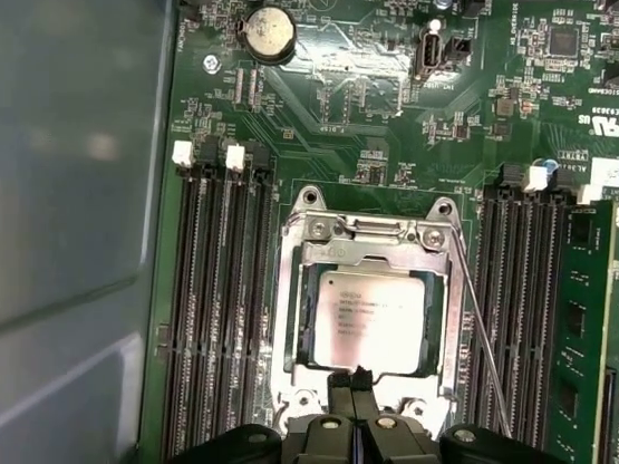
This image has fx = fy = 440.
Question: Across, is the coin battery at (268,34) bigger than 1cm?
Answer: yes

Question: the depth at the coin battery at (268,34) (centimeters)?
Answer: 18.0

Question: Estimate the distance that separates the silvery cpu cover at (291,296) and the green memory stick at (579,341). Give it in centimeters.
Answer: 11.0

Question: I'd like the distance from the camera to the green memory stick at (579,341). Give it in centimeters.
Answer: 16.2

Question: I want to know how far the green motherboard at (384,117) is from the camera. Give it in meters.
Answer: 0.185

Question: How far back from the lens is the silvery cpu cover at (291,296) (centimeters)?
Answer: 18.2

